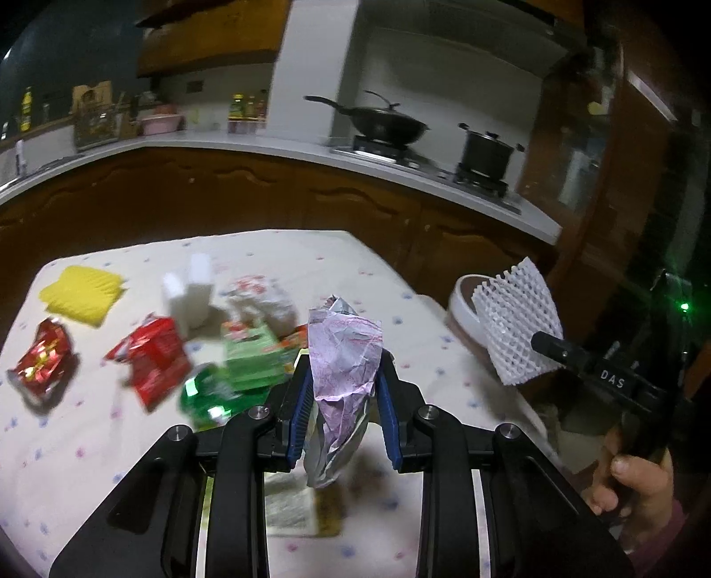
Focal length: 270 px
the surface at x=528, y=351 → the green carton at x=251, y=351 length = 24.4 cm
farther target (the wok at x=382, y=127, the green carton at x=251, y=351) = the wok
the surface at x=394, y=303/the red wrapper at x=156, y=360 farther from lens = the surface at x=394, y=303
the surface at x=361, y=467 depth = 20.0 cm
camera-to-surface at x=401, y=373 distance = 29.7 cm
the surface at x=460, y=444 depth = 6.2 cm
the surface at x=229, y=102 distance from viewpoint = 127.9 cm
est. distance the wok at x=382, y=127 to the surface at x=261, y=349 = 100.9 cm
